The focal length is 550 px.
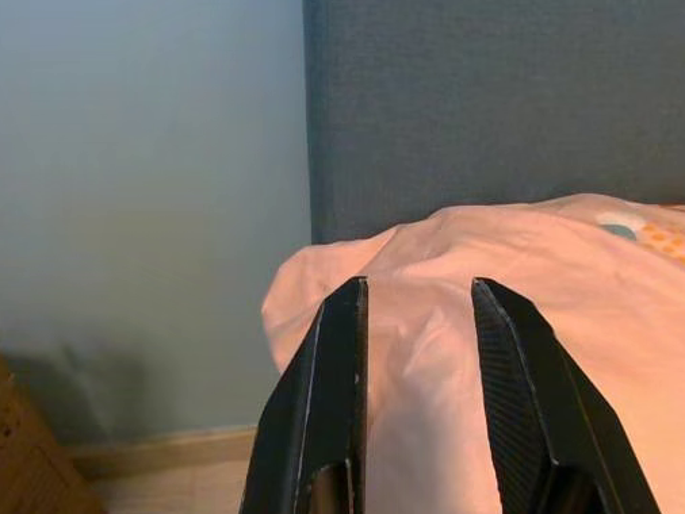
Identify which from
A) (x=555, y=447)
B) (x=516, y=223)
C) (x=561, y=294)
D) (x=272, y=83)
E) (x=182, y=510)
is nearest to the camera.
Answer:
(x=555, y=447)

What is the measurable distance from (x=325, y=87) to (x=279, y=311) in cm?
18.4

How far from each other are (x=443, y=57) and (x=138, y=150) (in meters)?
0.29

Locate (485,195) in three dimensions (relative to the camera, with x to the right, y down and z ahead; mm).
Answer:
(118, -51, 448)

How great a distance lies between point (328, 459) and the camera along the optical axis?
69 millimetres

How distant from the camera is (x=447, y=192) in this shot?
44.2cm

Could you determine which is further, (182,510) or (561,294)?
(182,510)

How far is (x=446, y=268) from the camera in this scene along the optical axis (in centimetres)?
37.1

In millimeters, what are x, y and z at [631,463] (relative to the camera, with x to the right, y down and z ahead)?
(36, 26, 69)

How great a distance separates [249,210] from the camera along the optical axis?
1.825 ft

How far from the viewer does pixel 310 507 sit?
6.5cm

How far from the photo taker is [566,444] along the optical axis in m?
0.07

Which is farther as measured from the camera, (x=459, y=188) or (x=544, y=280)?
(x=459, y=188)

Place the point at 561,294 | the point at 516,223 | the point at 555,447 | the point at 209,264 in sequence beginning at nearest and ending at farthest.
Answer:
the point at 555,447, the point at 561,294, the point at 516,223, the point at 209,264

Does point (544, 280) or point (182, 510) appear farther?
point (182, 510)

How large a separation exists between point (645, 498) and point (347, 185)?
1.230 feet

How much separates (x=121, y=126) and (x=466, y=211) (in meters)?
0.30

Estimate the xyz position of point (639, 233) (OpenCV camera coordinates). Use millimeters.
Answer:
(214, -17, 384)

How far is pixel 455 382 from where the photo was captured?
31.5 centimetres

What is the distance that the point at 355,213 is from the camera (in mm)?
447

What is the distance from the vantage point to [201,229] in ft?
1.86

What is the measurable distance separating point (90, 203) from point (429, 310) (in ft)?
1.17

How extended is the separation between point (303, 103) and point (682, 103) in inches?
12.14
